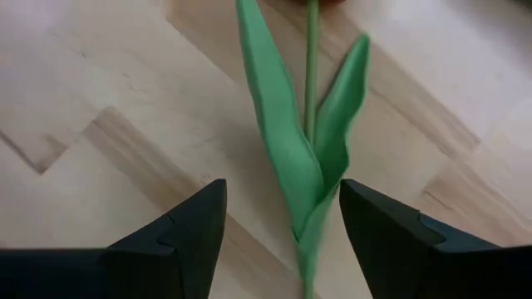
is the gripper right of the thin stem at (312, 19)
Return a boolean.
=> False
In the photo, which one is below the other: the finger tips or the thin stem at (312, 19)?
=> The finger tips.
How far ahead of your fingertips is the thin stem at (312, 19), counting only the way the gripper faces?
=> Roughly 1.3 in.
